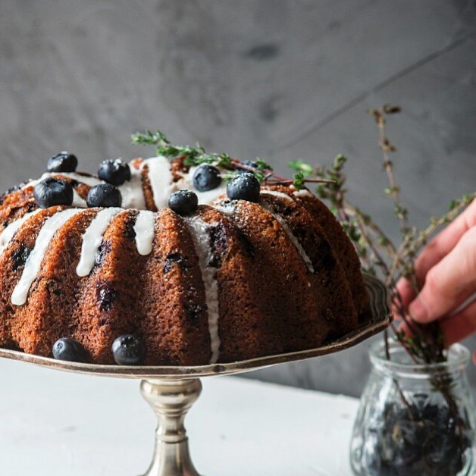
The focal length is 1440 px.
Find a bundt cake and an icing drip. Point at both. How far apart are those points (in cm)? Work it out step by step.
Bundt cake: at (158, 264), depth ≈ 72.0 cm
Icing drip: at (208, 280), depth ≈ 72.8 cm
Difference in the image plane ≈ 2.6 cm
Depth difference = 72.8 - 72.0 = 0.8 cm
Distance = sqrt(difference in the image plane^2 + depth difference^2) = sqrt(2.6^2 + 0.8^2) = 2.7 cm
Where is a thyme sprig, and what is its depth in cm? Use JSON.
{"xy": [223, 160], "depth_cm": 77.3}
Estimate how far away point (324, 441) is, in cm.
96.0
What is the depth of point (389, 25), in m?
1.02
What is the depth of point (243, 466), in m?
0.91
